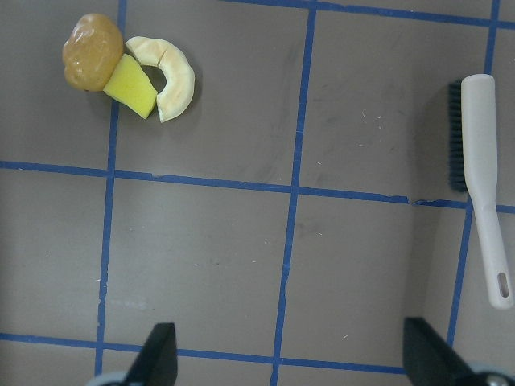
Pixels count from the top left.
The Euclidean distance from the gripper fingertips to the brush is 380 millimetres.
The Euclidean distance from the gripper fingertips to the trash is 396 millimetres.
